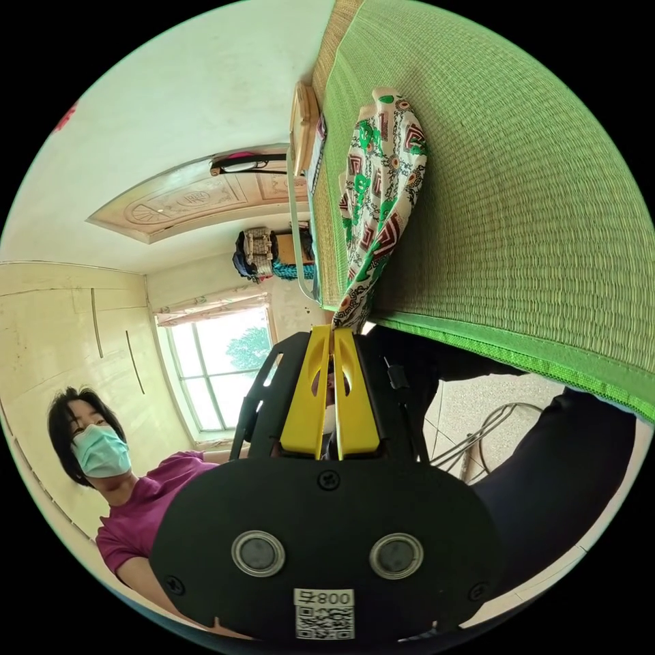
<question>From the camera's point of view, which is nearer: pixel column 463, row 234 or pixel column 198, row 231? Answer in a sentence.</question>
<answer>Pixel column 463, row 234 is nearer the lens.</answer>
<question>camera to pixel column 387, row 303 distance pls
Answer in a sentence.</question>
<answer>I'd say 13.2 inches.</answer>
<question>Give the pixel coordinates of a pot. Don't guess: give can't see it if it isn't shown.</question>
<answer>can't see it</answer>
